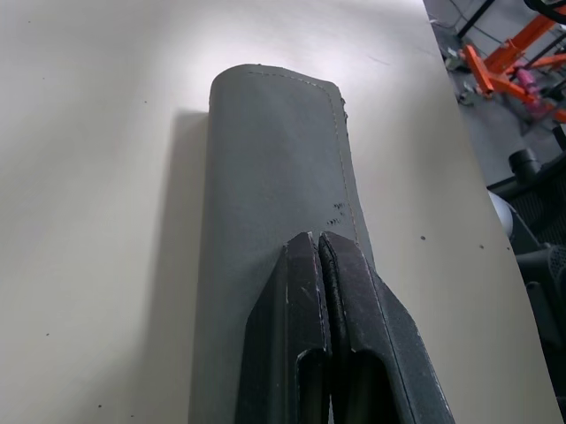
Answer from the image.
1. Can you tell me which is farther away, the point at x=355, y=41 or the point at x=333, y=141?
point at x=355, y=41
2. Ranking the point at x=285, y=132 and the point at x=404, y=226 by distance from the camera, which comes out farther?
point at x=404, y=226
3. The point at x=355, y=41 is how far from the point at x=195, y=130 in cm? Leave out the unit.
15.4
